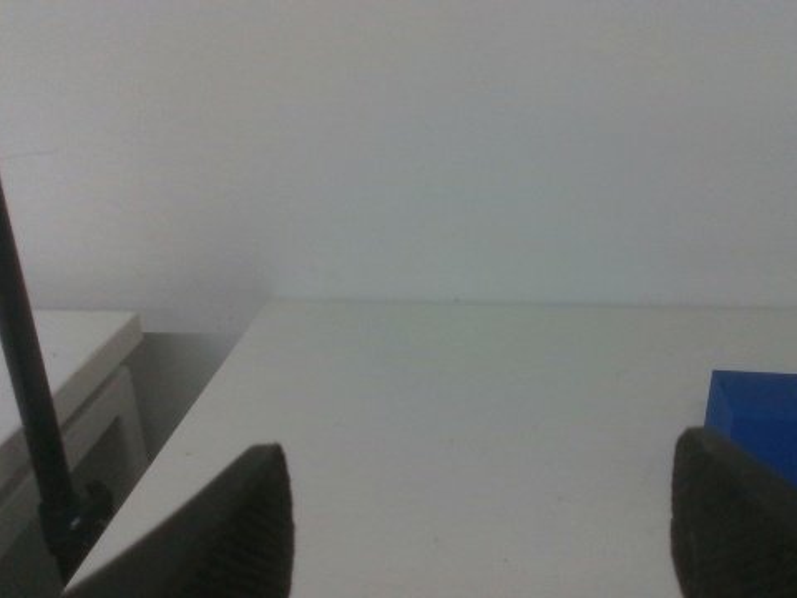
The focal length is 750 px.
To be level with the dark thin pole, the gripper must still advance 12.4 in.
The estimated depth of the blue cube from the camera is 15.3 in.
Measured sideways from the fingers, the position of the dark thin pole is 10.8 in to the left.
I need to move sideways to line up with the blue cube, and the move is 6.0 in to the right.
